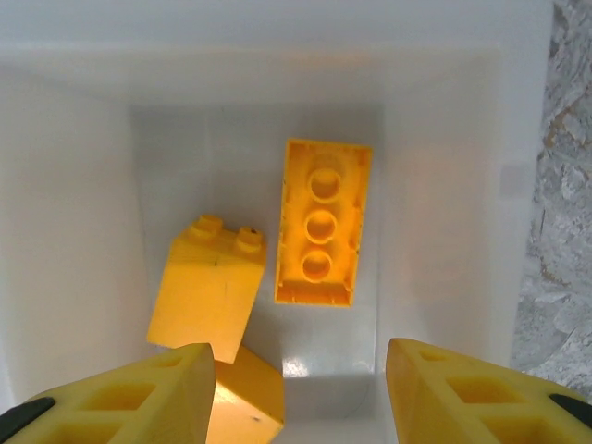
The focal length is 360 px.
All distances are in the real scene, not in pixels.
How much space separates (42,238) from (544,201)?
18.3 centimetres

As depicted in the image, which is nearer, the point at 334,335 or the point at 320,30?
the point at 320,30

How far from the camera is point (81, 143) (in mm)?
102

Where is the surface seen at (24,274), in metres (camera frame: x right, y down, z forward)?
(-0.060, 0.011, 0.079)

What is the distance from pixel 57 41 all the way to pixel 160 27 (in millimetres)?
21

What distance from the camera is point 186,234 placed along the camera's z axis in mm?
122

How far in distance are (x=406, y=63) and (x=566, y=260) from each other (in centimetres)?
13.5

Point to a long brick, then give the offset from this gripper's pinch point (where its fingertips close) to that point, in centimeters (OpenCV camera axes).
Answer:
(319, 223), offset (0.7, -3.5, 4.4)

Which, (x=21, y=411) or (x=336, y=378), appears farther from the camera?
(x=336, y=378)

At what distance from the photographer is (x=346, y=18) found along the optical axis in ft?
0.237

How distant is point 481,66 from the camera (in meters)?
0.074

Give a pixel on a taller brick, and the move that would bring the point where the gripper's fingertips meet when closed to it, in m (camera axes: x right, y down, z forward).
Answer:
(205, 296), offset (-0.032, -0.010, 0.028)

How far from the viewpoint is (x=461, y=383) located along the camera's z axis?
0.070m

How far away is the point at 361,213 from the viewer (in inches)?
5.37

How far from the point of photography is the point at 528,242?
0.523ft

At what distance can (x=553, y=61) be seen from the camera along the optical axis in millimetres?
144

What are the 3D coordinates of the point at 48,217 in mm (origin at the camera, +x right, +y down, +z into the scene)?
(-60, -1, 87)

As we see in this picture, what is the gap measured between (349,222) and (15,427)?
0.109 m

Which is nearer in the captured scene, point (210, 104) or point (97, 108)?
point (97, 108)
